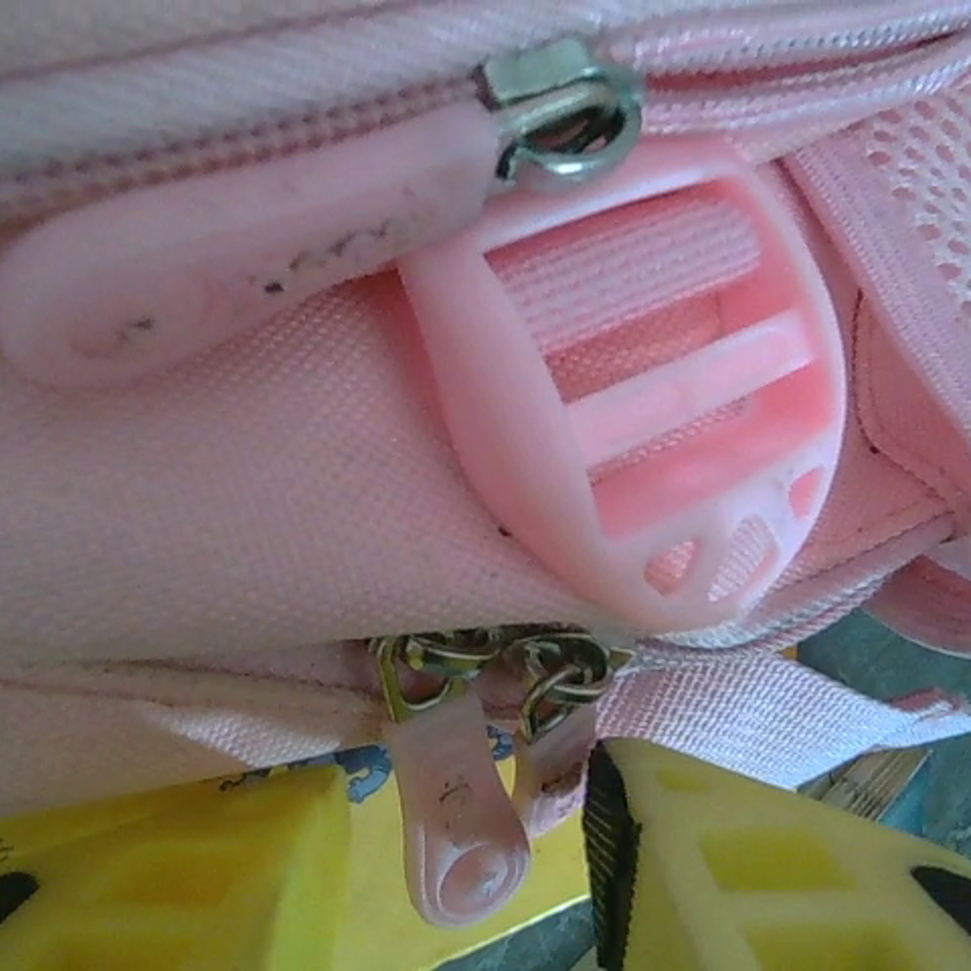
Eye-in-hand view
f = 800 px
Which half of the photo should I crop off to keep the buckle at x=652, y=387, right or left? left
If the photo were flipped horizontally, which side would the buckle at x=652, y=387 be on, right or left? left
